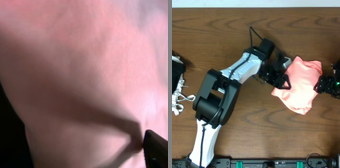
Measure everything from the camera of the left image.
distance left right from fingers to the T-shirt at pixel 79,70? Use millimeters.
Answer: Left 5 mm.
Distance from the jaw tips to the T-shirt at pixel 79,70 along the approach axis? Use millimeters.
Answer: Roughly 17 mm.
